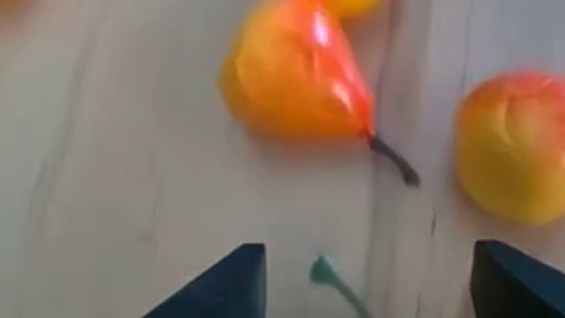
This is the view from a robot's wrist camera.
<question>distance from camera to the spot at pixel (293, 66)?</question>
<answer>It's roughly 5.1 inches from the lens.</answer>
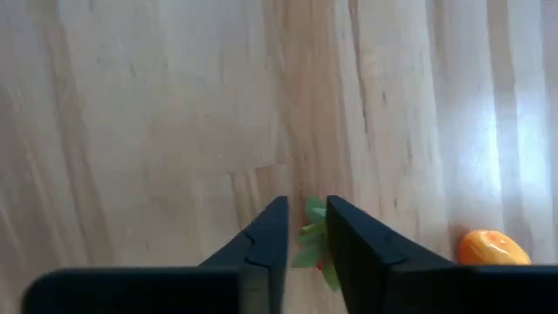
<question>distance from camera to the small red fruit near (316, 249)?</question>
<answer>It's roughly 5.2 inches from the lens.</answer>
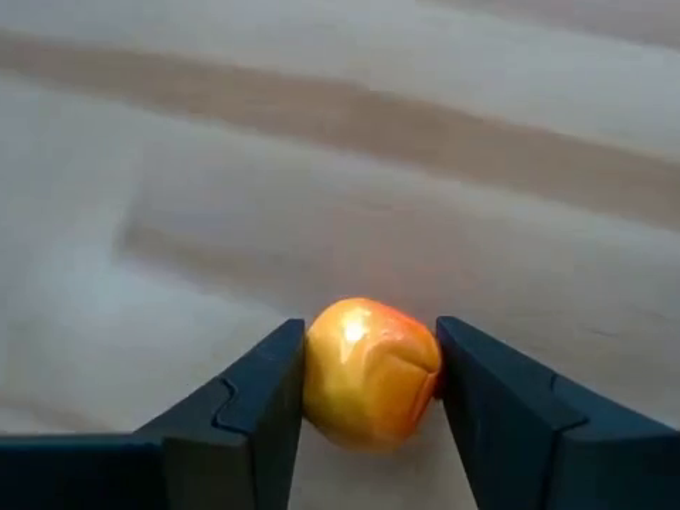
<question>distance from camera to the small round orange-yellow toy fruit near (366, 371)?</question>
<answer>It's roughly 3.4 inches from the lens.</answer>
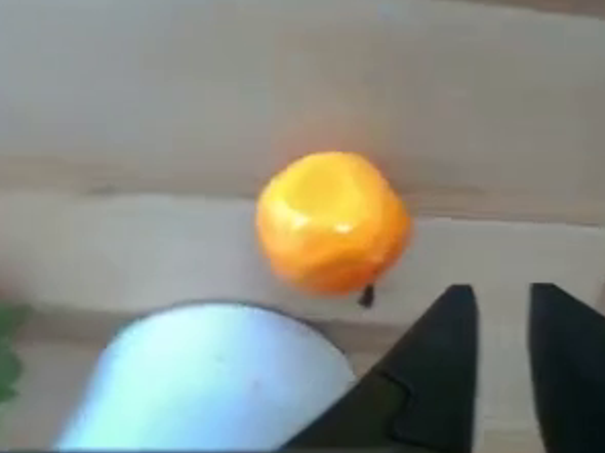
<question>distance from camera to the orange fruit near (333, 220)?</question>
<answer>It's roughly 5.3 inches from the lens.</answer>
